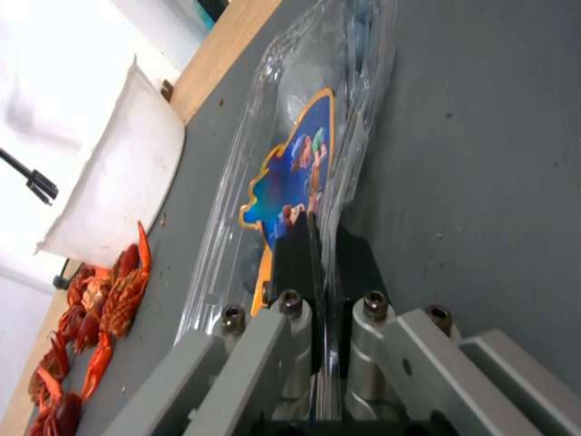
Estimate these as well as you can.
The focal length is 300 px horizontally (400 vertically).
1. What's the distance to point [27, 99] from the camera position?
630 mm
2. Of point [414, 150] and point [472, 261], which has the smaller depth?
point [472, 261]
3. Determine whether point [437, 264] is located at a distance greater than 59 mm from the camera. Reply YES or NO.
YES
4. Camera distance of point [140, 109]?
334 mm
5. How far does the camera sit from point [258, 339]?
73 mm
6. Find the distance between point [39, 97] and the camera.
629 mm
